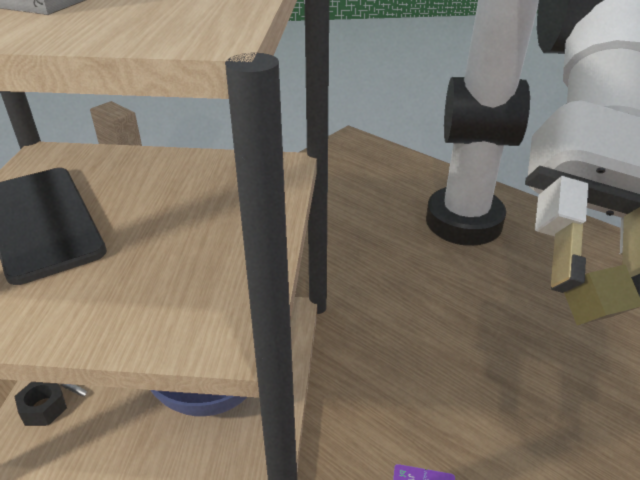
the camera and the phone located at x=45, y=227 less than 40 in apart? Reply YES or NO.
YES
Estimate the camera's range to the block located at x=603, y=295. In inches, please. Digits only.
12.7
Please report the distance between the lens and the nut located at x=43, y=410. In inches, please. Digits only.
20.9
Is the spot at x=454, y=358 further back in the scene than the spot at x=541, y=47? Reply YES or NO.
YES
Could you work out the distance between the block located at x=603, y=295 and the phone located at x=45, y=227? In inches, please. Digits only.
15.6
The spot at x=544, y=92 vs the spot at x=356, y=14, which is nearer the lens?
spot at x=544, y=92
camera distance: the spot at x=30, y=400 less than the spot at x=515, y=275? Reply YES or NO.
YES
